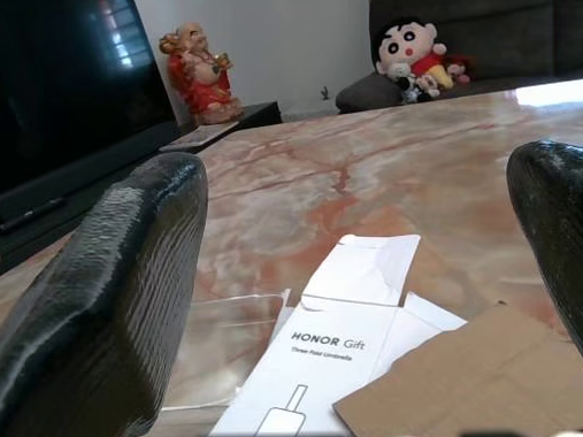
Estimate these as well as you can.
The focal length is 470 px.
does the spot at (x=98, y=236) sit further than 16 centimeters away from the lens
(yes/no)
No.
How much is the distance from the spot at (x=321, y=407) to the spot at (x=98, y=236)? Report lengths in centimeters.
17.2
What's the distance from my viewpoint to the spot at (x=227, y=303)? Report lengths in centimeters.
35.1
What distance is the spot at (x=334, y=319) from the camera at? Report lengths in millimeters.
263
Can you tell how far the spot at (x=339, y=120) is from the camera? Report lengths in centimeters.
79.0
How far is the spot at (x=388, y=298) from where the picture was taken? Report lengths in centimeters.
26.7
